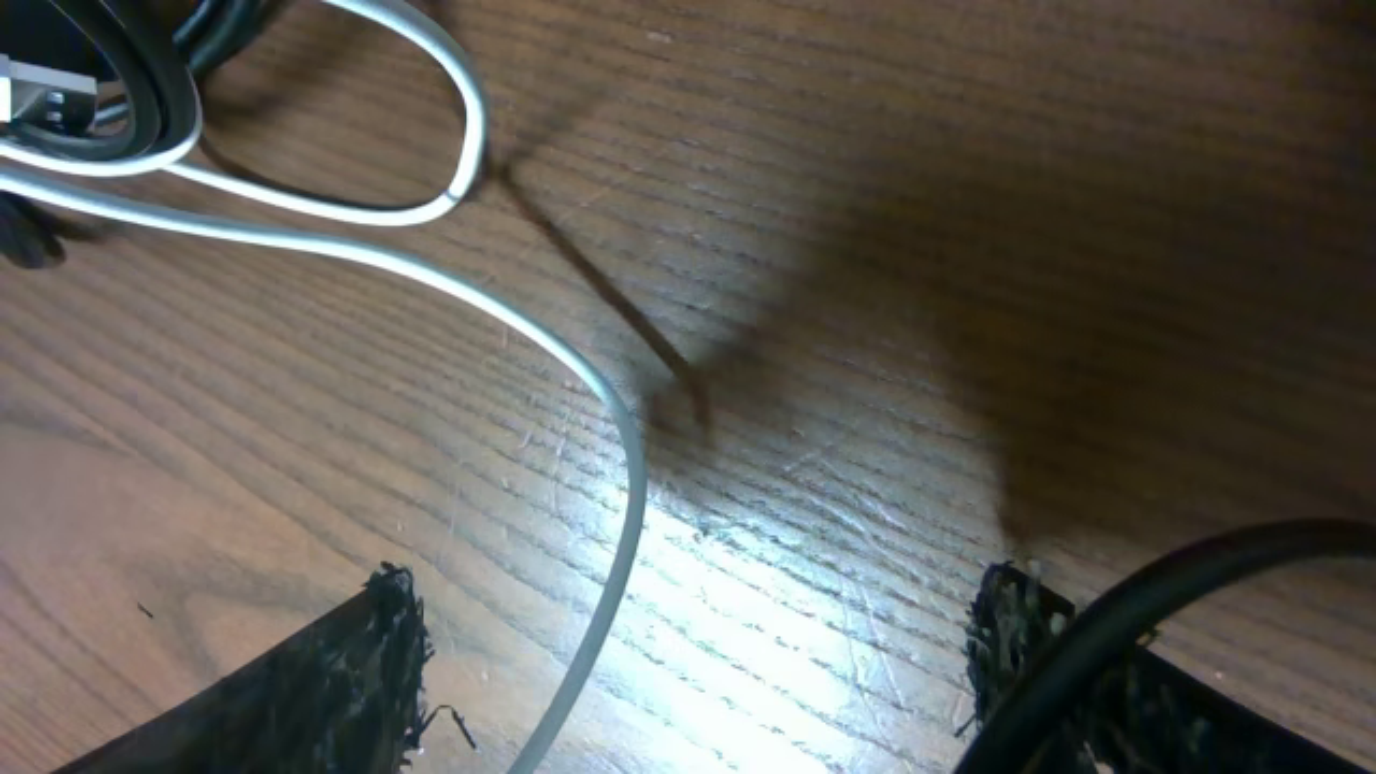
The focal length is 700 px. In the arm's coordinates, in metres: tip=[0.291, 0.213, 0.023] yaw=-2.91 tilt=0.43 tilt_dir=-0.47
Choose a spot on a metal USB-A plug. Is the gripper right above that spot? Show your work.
Metal USB-A plug: pixel (46, 95)
Going straight down, the gripper lands at: (744, 550)
Error right in the picture ≈ -0.149 m
Error up in the picture ≈ 0.086 m
Picture right, in the arm's axes = (cos(yaw), sin(yaw)) = (cos(-2.91), sin(-2.91)) = (-0.973, -0.230)
Picture up, in the arm's axes = (-sin(yaw), cos(yaw)) = (0.230, -0.973)
Move = error right × picture right + error up × picture up = -0.149 × (-0.973, -0.230) + 0.086 × (0.230, -0.973) = (0.165, -0.049) m
Target = tip + move = (0.291, 0.213) + (0.165, -0.049) = (0.456, 0.164) m
Distance to move = √(0.165² + (-0.049)²) = 0.172 m
Lined up (within 0.02 m)? 0.172 ≥ 0.02, so no
